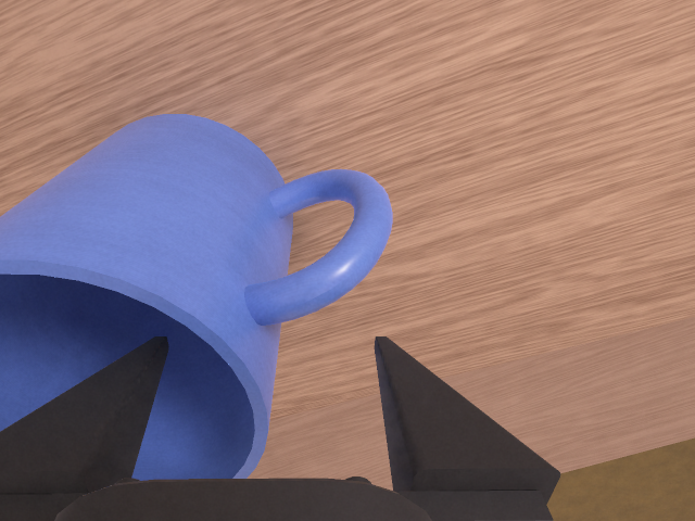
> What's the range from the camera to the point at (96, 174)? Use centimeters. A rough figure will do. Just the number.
11
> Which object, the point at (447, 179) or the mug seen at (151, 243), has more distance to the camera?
point at (447, 179)
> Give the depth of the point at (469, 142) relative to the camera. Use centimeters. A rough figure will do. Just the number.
17
